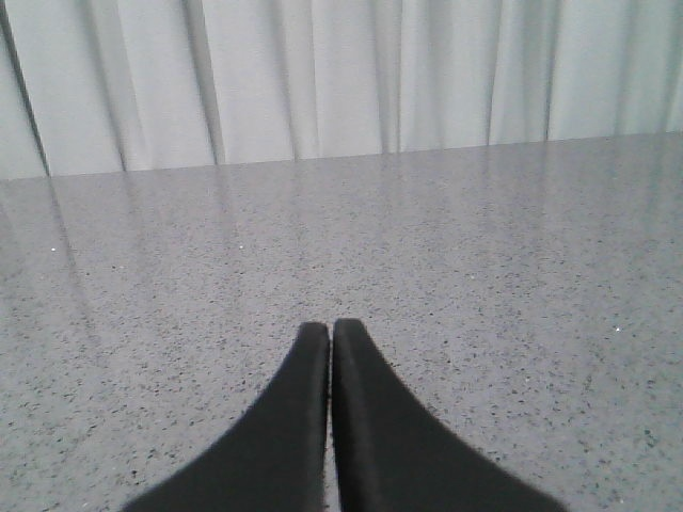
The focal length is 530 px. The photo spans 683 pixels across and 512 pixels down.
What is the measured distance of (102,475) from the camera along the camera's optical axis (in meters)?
0.25

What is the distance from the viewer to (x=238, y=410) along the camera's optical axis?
0.28m

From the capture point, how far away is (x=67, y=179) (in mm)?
737

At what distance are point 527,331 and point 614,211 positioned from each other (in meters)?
0.24

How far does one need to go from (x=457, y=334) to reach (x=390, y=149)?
1.561ft

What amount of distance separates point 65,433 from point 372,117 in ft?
1.91

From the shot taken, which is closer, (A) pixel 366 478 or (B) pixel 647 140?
(A) pixel 366 478

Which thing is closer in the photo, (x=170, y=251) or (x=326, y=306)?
(x=326, y=306)

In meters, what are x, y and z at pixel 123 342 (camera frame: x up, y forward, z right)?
(-0.072, 0.350, -0.135)

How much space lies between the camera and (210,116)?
747mm

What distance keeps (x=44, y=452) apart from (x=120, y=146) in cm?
56.6

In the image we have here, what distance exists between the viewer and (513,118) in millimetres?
756

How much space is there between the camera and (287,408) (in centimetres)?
8.2

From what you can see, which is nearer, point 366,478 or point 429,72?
point 366,478

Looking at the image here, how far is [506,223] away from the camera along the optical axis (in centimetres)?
49.3

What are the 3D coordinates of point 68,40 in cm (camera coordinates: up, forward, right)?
(25.1, 68.9, -33.5)

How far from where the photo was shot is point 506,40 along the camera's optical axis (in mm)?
711

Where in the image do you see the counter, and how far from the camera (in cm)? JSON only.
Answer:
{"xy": [479, 266], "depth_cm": 41.4}
